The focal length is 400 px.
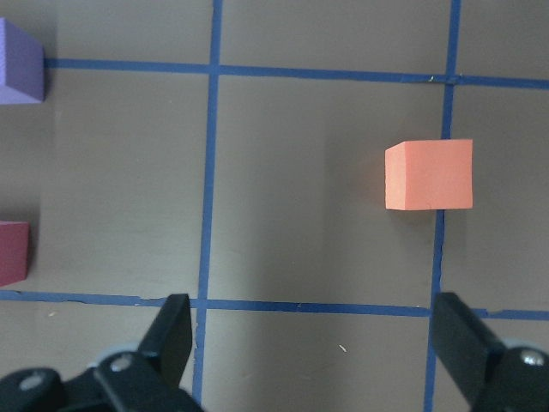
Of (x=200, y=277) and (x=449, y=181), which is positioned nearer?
(x=449, y=181)

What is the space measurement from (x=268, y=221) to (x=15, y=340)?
28.8 centimetres

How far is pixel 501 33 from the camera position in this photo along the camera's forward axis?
16.13 inches

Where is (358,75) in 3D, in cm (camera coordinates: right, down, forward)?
(7.9, -13.1, 40.9)

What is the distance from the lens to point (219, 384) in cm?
41.3

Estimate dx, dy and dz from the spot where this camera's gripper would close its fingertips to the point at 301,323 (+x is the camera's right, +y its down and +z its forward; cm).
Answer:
(0.9, 8.3, 25.4)

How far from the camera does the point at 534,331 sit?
41.6 cm

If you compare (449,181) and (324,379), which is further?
(324,379)

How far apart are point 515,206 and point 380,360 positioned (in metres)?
0.211

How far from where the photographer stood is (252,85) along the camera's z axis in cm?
40.8

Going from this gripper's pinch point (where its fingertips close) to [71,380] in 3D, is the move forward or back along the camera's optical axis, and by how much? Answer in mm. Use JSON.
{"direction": "back", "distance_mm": 56}

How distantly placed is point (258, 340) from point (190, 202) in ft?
0.517

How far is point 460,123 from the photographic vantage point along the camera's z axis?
41.1cm

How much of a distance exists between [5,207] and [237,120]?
25.2cm

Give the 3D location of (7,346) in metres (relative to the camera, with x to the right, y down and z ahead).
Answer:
(-0.282, 0.146, 0.410)

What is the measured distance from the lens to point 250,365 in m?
0.413

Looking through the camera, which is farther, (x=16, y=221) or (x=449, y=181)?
(x=16, y=221)

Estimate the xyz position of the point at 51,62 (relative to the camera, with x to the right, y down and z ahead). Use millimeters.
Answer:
(-234, -145, 407)

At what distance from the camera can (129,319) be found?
0.411 metres

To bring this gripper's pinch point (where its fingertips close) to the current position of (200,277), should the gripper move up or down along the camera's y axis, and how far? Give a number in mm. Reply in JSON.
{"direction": "down", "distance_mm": 36}

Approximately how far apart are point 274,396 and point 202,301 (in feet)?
0.403

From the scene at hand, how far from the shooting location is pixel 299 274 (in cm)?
41.2

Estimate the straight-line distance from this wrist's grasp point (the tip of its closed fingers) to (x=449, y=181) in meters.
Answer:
0.242

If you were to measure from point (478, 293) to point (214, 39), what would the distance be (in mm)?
376

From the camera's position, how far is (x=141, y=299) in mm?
411
